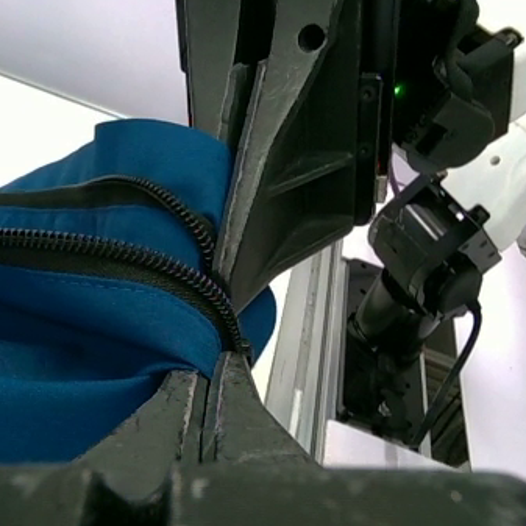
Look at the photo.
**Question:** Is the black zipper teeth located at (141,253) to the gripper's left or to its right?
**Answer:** Left.

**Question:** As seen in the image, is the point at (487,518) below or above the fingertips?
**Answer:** Below.

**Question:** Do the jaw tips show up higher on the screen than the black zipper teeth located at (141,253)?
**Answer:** No.

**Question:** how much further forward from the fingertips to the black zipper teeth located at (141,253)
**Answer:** 0.5 inches.

